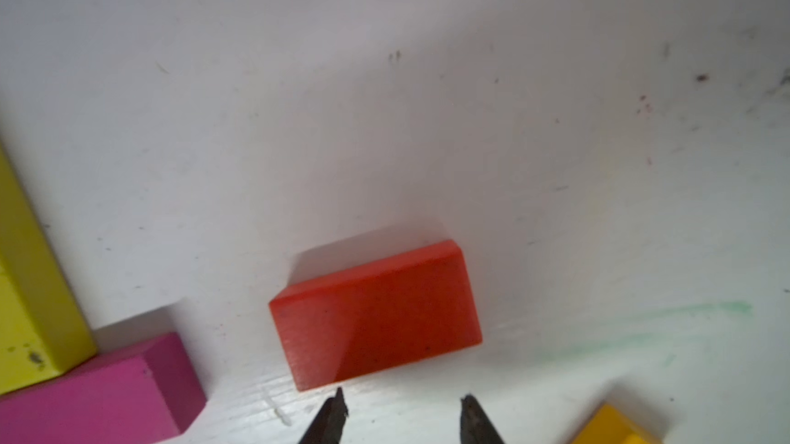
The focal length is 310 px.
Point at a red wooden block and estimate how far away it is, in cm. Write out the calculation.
Location: (372, 317)
Edge pixels: (281, 343), (470, 290)
Apparent span = sqrt((470 - 281)^2 + (343 - 290)^2) = 196 px
Actual span ≈ 5.9 cm
Distance = focal length * actual span / apparent span = 310 * 5.9 / 196 = 9.3 cm
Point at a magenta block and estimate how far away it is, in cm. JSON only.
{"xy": [129, 401], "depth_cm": 9.7}
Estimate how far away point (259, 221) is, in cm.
10.1
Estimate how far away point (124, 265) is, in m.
0.10
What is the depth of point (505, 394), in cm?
11.2
